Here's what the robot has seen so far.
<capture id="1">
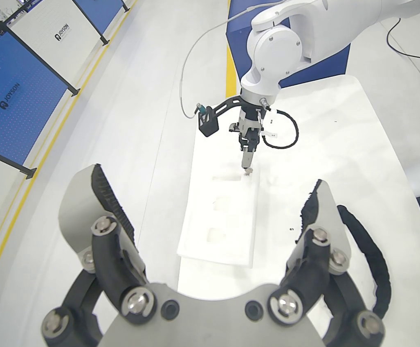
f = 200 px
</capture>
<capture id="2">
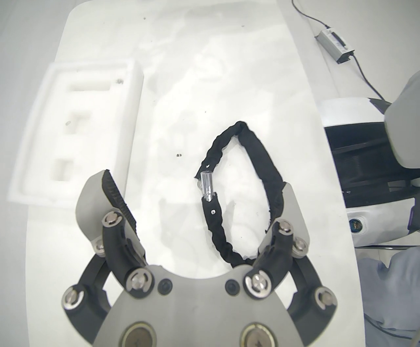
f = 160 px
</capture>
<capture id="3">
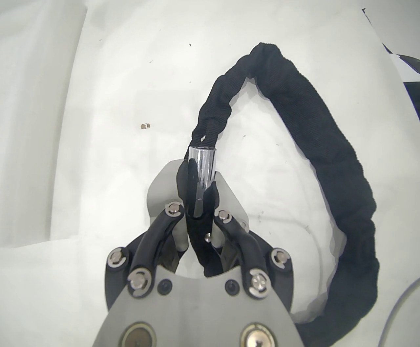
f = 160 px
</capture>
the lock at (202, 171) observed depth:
0.10 metres
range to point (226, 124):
0.15 metres
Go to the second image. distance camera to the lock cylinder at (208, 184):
0.25 metres
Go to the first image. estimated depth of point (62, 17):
2.87 metres
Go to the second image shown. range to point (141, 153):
0.30 metres
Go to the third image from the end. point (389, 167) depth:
0.47 metres
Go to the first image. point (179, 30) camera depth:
2.79 metres
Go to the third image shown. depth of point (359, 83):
0.15 metres
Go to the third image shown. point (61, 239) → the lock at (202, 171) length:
0.15 metres
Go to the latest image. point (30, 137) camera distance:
0.13 metres
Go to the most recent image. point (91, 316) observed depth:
0.13 metres
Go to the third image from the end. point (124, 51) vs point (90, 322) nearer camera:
point (90, 322)
